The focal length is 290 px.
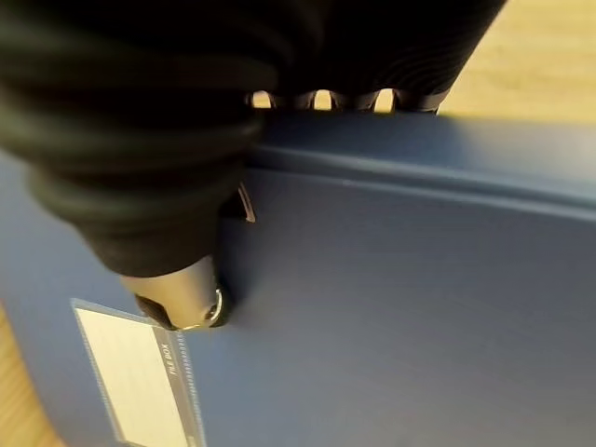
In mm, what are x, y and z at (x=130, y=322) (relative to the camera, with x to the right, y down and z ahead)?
(-64, 36, 124)

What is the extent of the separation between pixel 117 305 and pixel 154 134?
0.096 m

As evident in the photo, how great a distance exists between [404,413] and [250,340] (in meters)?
0.061

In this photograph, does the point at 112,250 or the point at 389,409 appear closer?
the point at 112,250

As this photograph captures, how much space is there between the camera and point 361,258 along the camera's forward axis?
83 mm

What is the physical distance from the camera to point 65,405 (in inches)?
7.23

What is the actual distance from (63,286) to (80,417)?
0.109m

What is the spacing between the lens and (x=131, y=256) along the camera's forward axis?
0.072 meters

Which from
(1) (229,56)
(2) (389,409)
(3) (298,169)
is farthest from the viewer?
(2) (389,409)

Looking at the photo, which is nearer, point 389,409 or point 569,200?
point 569,200

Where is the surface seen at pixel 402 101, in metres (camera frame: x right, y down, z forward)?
(0.037, -0.043, 0.093)

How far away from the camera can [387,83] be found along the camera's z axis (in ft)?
0.270

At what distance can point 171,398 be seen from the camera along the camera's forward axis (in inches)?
5.56

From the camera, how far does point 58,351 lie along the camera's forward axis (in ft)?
0.509

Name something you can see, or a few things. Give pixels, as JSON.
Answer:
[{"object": "blue folder", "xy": [419, 308]}, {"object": "clear label pocket", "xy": [141, 373]}]

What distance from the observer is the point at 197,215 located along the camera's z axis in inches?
2.74

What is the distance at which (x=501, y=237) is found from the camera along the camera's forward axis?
74mm
